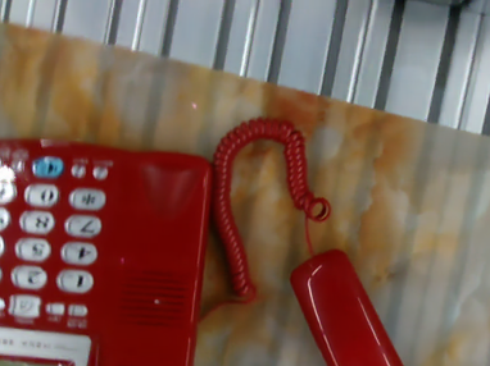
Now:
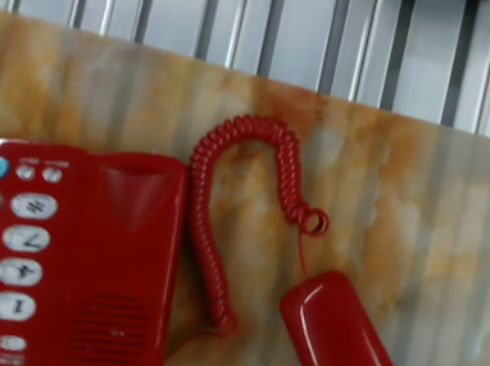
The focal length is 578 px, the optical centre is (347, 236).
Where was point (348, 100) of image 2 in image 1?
[346, 102]
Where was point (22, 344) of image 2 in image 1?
[85, 311]
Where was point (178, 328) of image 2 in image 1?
[208, 296]
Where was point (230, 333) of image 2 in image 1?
[250, 300]
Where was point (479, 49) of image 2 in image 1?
[461, 53]
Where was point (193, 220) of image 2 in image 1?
[217, 208]
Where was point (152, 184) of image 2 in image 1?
[182, 179]
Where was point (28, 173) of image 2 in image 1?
[81, 171]
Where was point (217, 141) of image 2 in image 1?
[235, 141]
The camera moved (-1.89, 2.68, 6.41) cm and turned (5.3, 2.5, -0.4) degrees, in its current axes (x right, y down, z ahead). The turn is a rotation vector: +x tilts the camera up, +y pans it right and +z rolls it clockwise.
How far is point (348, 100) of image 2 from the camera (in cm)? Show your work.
Match in image 1: (346, 102)
Lens distortion: small
Without the rotation = (346, 102) rotated by (-5.3, -2.5, 0.4) degrees = (322, 157)
Shift in y = 157 − 100 = 57 px
Pixels from centre = 157 − 236 = -79 px
Depth = (focal length × move down − pixels from centre × move ahead) ÷ shift = (578 × 2.68 − (-79) × 6.41) ÷ 57 = (1549.04 − (-506.39)) ÷ 57 = 2055.43 ÷ 57 = 36.1 cm
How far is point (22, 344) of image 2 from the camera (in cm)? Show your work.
Match in image 1: (85, 311)
Lens distortion: small
Without the rotation = (85, 311) rotated by (-5.3, -2.5, 0.4) degrees = (49, 366)
Shift in x = 49 − 22 = 27 px
Pixels from centre = 49 − 347 = -298 px
Depth = (focal length × move right − pixels from centre × move ahead) ÷ shift = (578 × (-1.89) − (-298) × 6.41) ÷ 27 = (-1092.42 − (-1910.18)) ÷ 27 = 817.76 ÷ 27 = 30.3 cm
